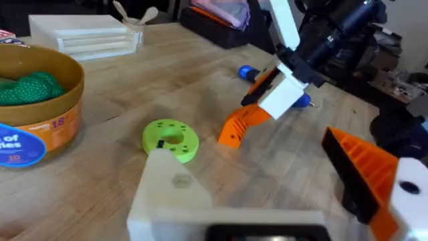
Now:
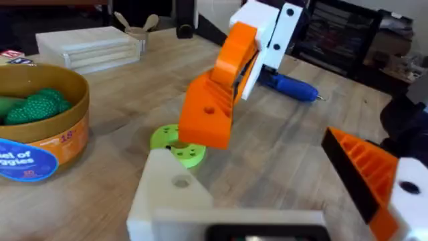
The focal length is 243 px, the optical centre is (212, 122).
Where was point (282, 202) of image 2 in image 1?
[272, 203]
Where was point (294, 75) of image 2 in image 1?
hidden
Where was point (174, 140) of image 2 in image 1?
[167, 135]
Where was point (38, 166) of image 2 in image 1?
[25, 151]
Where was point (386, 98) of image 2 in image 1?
[374, 110]
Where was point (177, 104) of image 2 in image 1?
[171, 100]
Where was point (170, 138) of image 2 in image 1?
[163, 133]
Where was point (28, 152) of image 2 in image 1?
[16, 136]
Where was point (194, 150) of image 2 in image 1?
[187, 147]
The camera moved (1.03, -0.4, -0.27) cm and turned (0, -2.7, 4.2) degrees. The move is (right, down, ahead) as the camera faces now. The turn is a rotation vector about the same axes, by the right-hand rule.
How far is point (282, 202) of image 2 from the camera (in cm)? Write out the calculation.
In image 1: (272, 203)
Lens distortion: small
Without the rotation = (272, 203) rotated by (0, 2.7, -4.2) degrees = (290, 199)
Disparity in x = 290 - 282 = 8 px, too small to triangulate
Depth by eye ≈ 36.1 cm
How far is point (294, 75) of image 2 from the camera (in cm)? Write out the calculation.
In image 1: hidden, so can't triangulate
Depth by eye ≈ 79.6 cm
